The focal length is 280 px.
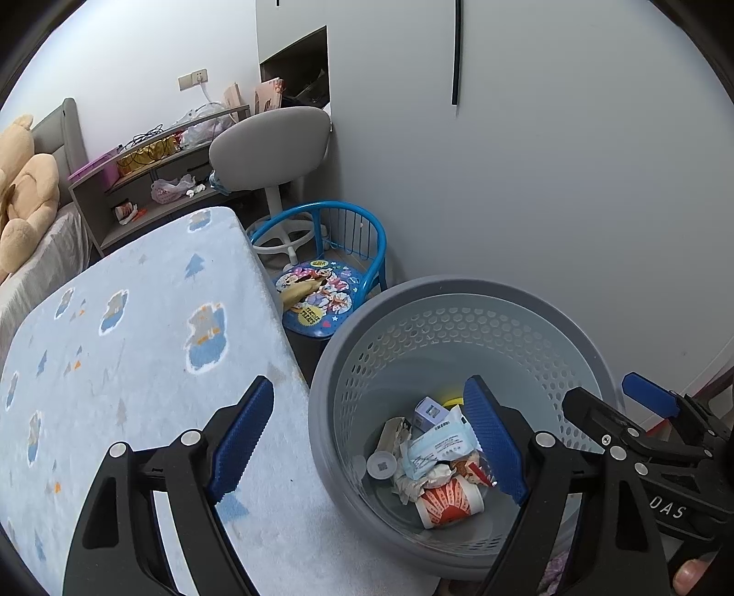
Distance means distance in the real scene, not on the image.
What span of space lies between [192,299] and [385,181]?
1.658 feet

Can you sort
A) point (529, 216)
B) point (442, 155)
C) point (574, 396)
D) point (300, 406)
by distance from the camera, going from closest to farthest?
point (574, 396) → point (300, 406) → point (529, 216) → point (442, 155)

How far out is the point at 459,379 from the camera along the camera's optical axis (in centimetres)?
35.8

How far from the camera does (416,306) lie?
0.884 ft

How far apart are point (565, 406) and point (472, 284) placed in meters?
0.170

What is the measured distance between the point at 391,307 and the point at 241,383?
14.8cm

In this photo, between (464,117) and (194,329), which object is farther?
(464,117)

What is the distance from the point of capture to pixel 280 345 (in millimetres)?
245

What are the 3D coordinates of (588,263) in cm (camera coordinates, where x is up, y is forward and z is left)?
(6.3, 27.7, -28.1)

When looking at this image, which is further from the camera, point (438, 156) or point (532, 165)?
point (438, 156)

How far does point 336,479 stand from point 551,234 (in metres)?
0.376

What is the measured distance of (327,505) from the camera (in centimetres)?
15.3

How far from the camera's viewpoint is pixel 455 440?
0.973 ft

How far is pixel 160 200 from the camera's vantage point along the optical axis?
872 mm

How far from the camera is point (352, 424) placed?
0.827 feet

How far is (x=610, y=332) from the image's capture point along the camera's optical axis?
27.2 centimetres

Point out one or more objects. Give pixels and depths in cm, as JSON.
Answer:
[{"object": "red-and-white paper cup", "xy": [452, 504], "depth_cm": 27.9}, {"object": "grey perforated basket", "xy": [459, 287], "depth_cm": 27.0}, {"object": "grey swivel chair", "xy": [271, 147], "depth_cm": 62.2}, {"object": "cluttered shelf", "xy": [152, 184], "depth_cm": 86.8}, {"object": "light blue patterned blanket", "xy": [138, 344], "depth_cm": 24.2}]

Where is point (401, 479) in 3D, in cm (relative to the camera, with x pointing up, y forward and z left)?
(-21.5, 31.8, -4.2)
